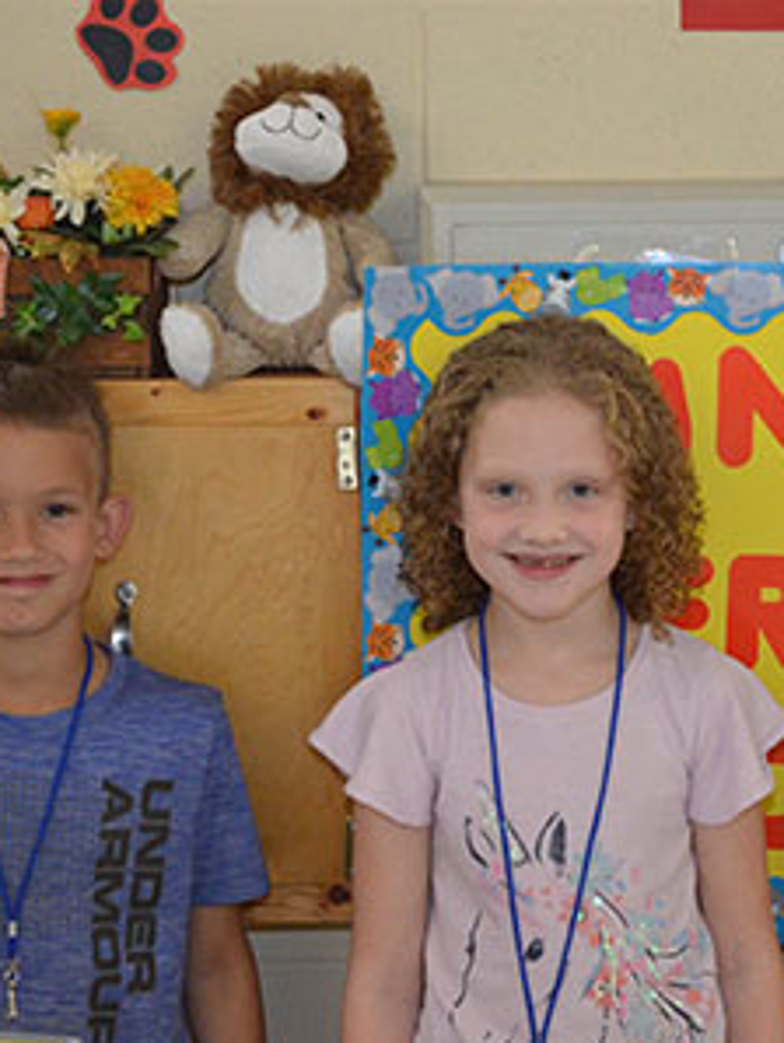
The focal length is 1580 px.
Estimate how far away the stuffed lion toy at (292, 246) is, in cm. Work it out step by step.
Edge pixels: (278, 64), (278, 369)
Physical size ≈ 32.4 cm
Size in the image = 369 − 64 = 305 px
Depth = focal length × physical size / size in the image = 1580 × 32.4 / 305 = 167.8 cm
